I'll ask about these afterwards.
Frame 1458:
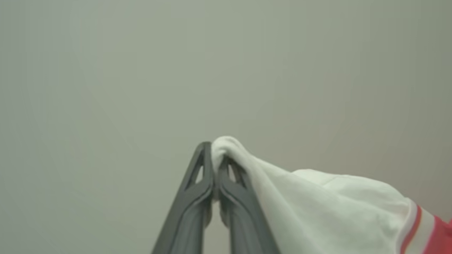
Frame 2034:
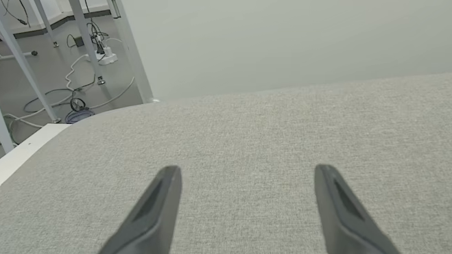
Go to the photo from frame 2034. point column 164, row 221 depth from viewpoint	3 inches
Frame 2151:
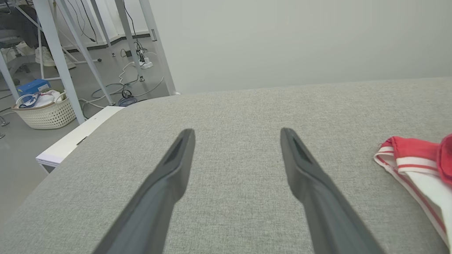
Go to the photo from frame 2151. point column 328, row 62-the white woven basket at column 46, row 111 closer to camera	point column 328, row 62
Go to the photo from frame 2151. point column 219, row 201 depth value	9 inches
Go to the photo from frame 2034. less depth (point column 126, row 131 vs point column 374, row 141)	point column 374, row 141
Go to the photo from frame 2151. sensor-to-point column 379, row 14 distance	20 inches
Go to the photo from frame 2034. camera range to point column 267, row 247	8 inches
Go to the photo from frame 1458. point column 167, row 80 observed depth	14 inches
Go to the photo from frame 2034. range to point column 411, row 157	10 inches
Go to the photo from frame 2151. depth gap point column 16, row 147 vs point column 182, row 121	31 inches
